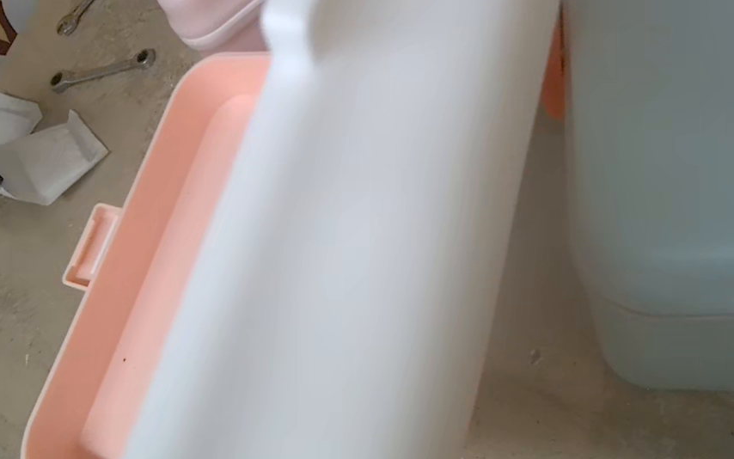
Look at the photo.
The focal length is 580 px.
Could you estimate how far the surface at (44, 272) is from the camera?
Depth: 49.9 cm.
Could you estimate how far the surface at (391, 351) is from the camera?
Depth: 5.2 cm.
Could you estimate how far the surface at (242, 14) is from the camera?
Depth: 32.1 cm.
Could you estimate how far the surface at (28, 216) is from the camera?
Depth: 54.1 cm.
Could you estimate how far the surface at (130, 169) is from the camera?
Depth: 50.9 cm.
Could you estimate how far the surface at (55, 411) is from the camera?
Depth: 26.6 cm.
